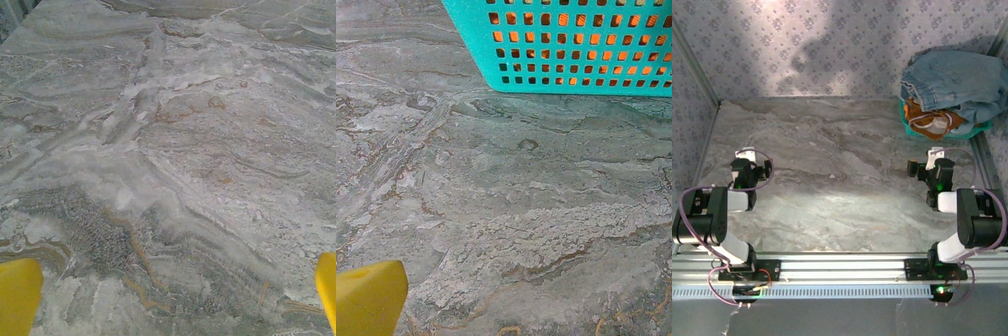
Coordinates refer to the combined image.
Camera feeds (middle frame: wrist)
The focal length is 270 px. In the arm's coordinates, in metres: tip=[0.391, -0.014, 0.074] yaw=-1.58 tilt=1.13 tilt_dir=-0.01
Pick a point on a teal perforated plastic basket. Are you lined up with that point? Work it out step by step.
Teal perforated plastic basket: pixel (472, 28)
Going straight down, the gripper lands at: (541, 309)
Offset right in the image ≈ -0.040 m
Offset up in the image ≈ 0.149 m
Image right, in the arm's axes = (cos(yaw), sin(yaw)) = (cos(-1.58), sin(-1.58)) = (-0.009, -1.000)
Image up, in the arm's axes = (-sin(yaw), cos(yaw)) = (1.000, -0.009)
Move = offset right · image right + offset up · image up = -0.040 · (-0.009, -1.000) + 0.149 · (1.000, -0.009) = (0.149, 0.039) m
Target = tip + move = (0.391, -0.014) + (0.149, 0.039) = (0.540, 0.025) m
Length of the move = √(0.149² + 0.039²) = 0.154 m
Lined up (within 0.02 m)? 0.154 ≥ 0.02, so no
